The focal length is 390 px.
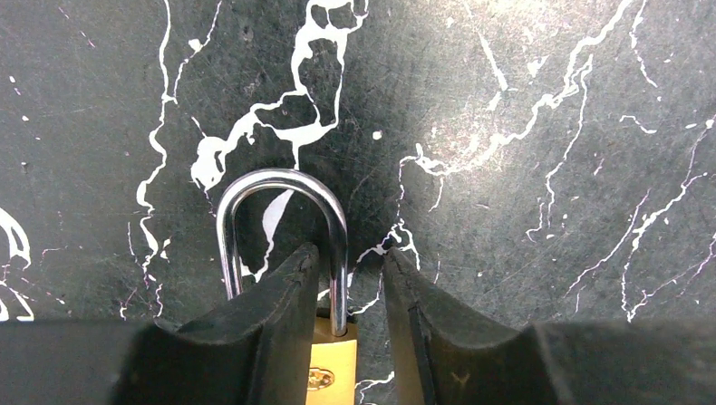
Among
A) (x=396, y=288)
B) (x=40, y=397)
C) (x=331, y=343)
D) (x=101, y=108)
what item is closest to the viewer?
(x=40, y=397)

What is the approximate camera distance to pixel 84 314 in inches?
6.65

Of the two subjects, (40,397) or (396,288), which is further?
(396,288)

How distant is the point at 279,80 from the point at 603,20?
9.6cm

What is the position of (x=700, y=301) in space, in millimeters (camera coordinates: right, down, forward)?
(140, 40, 159)

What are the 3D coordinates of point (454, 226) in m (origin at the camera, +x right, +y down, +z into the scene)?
(0.035, 0.009, 0.144)

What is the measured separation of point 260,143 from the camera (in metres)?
0.13

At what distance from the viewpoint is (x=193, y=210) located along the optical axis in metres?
0.14

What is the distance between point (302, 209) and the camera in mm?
142

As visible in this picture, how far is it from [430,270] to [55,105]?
142mm

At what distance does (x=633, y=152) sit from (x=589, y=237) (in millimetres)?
34

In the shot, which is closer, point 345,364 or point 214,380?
point 214,380

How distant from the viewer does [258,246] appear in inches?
5.91

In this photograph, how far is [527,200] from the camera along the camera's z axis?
139 mm

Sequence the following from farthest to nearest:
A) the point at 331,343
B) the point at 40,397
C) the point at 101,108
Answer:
the point at 331,343 → the point at 101,108 → the point at 40,397

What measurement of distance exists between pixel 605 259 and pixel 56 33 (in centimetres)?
20.2

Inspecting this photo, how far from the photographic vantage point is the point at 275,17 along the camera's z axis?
0.370 ft

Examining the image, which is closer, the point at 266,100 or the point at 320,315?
the point at 266,100

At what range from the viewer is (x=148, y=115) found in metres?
0.13

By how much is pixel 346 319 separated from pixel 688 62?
0.14 meters

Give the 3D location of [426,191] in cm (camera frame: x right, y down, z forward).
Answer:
(2.4, -0.4, 13.8)

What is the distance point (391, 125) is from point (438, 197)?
3.1cm

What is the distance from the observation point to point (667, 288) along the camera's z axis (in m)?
0.16
